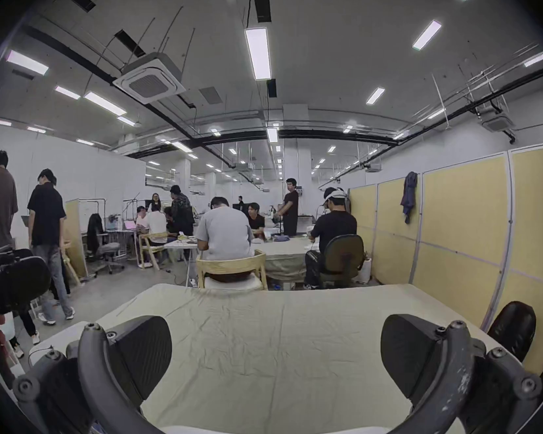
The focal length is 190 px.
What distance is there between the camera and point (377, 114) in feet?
21.594

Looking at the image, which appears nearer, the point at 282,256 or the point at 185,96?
the point at 282,256

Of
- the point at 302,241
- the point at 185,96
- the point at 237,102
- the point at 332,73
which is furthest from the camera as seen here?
the point at 237,102

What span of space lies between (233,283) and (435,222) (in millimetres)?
1828

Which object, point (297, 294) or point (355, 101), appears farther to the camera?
point (355, 101)

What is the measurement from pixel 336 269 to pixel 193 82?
6.512 m

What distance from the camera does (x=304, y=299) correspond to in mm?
1083

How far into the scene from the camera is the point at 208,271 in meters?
1.202

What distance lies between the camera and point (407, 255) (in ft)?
5.235

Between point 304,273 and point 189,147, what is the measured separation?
6448mm

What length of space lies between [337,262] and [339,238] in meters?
0.246

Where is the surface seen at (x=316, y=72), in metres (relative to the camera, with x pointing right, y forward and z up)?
(1.312, 4.479, 4.452)

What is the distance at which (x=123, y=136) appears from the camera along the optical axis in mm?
6643

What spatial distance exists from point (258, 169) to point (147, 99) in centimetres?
621.5

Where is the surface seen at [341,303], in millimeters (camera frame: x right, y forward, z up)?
(418, 982, -516)

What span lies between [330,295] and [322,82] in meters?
6.451

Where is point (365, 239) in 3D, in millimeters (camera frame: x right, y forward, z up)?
(1497, 2697, -349)

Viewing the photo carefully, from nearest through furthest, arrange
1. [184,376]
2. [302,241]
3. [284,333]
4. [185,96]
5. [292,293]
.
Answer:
[184,376], [284,333], [292,293], [302,241], [185,96]

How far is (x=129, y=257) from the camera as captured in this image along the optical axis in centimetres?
365.9

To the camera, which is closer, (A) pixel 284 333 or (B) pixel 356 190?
(A) pixel 284 333

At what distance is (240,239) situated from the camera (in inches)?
61.21

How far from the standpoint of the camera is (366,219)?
269.8 centimetres

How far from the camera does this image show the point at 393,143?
19.748 ft
